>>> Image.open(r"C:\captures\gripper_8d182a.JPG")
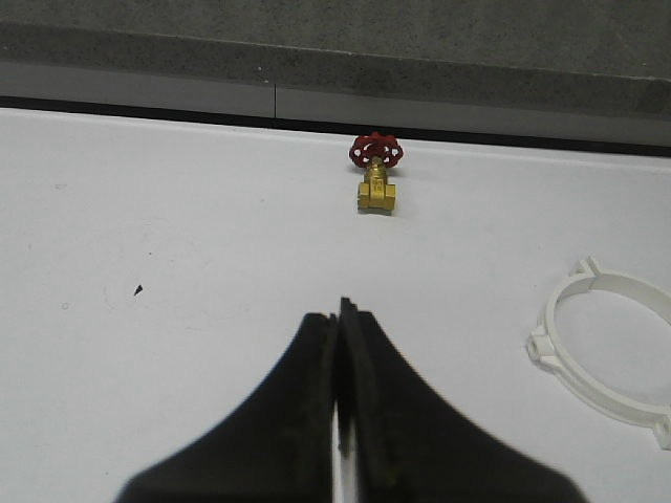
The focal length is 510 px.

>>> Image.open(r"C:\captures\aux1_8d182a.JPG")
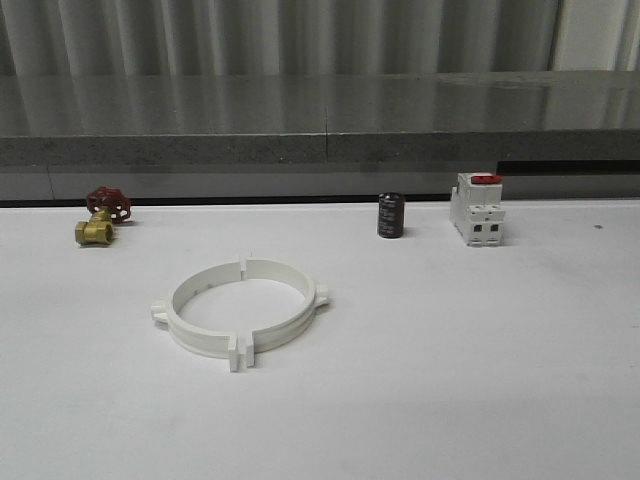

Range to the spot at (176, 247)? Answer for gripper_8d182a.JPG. The camera is 43.2 cm from the spot at (176, 247).
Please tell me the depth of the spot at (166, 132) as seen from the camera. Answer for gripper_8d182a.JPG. Around 54.4 cm.
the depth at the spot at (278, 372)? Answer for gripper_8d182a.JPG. Estimated at 9.2 cm.
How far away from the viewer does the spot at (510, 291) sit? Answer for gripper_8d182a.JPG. It's 42.7 cm away.
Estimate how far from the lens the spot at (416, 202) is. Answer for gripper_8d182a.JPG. Depth: 49.6 cm.
